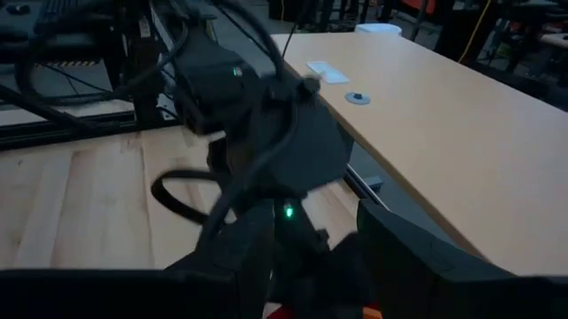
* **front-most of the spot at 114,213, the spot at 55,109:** the spot at 114,213
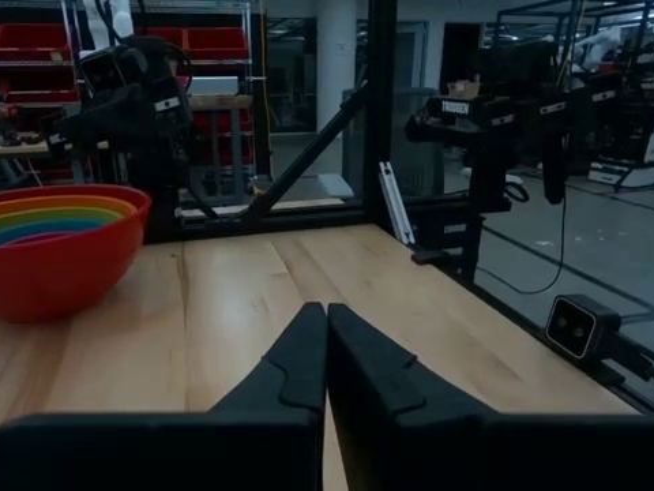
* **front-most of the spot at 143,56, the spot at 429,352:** the spot at 429,352
